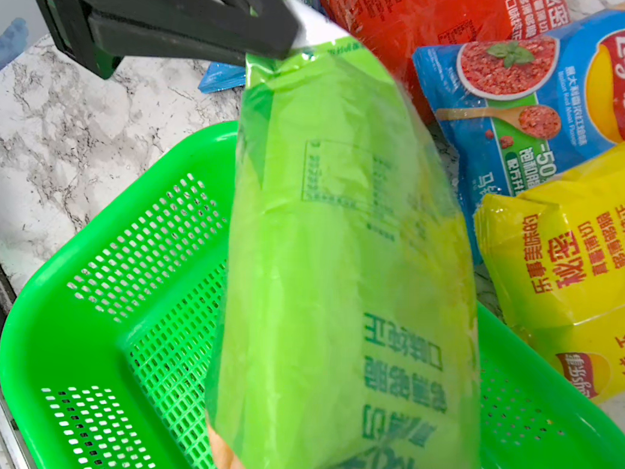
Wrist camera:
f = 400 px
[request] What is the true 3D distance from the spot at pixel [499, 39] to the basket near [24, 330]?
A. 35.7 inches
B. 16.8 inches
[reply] B
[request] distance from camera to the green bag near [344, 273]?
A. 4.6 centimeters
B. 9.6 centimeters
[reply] B
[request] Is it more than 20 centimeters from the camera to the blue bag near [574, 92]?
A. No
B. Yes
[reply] B
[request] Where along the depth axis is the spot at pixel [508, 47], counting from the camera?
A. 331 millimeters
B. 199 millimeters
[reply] A
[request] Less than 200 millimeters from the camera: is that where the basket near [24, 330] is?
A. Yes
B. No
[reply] B
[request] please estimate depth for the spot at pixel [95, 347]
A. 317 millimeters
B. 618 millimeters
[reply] A
